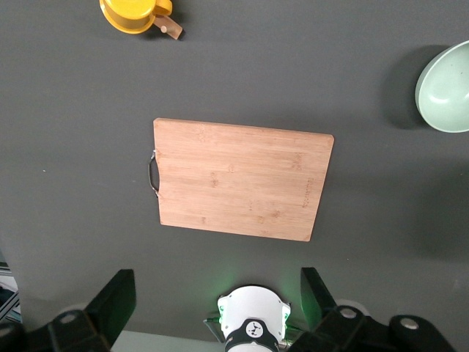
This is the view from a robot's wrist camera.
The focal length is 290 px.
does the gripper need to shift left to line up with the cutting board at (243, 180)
no
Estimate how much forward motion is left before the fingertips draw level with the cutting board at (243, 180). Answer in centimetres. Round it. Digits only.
40
